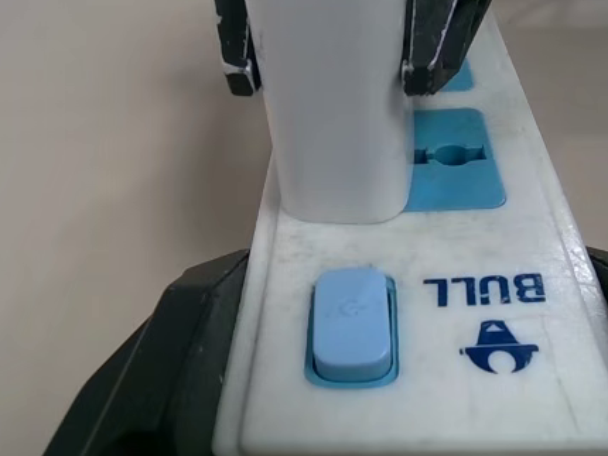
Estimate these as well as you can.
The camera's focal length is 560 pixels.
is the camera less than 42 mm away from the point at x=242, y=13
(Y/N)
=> N
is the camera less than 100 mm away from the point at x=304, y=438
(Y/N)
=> Y
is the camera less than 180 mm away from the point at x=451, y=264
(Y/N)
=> Y
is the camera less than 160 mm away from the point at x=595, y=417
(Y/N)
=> Y
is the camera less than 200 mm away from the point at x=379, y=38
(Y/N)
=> Y
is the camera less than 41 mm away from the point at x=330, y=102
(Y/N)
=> N
